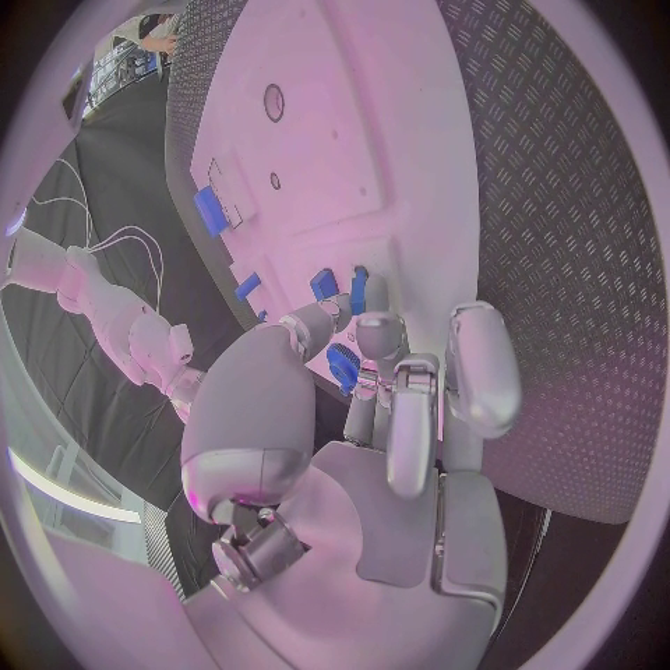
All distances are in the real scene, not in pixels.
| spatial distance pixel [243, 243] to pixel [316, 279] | 18 cm |
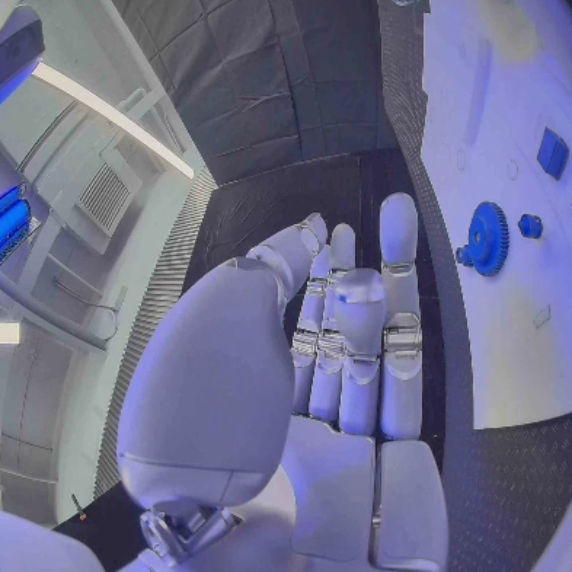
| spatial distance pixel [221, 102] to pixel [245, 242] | 73 cm |
